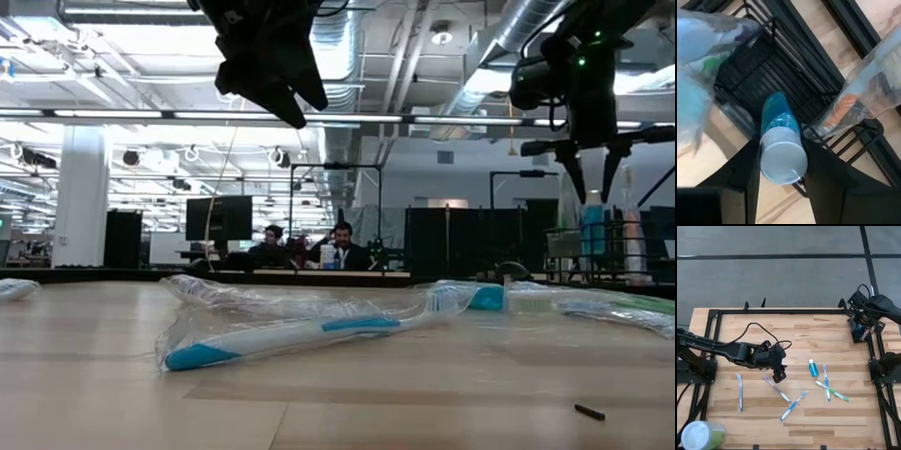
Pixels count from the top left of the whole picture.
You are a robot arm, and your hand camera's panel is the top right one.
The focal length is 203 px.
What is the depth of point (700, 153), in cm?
24.7
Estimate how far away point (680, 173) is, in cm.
24.9
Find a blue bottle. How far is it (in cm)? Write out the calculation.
Position in the image: (777, 124)
Edge pixels: (760, 138), (800, 137)
Span in the image = sqrt((800 - 760)^2 + (138 - 137)^2) = 40 px
True span: about 2.0 cm
Distance = focal length * true span / span in the image = 203 * 2.0 / 40 = 10.2 cm
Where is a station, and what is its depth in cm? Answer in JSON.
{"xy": [768, 68], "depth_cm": 23.6}
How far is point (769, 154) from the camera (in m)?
0.092
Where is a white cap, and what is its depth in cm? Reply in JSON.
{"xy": [782, 163], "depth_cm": 9.2}
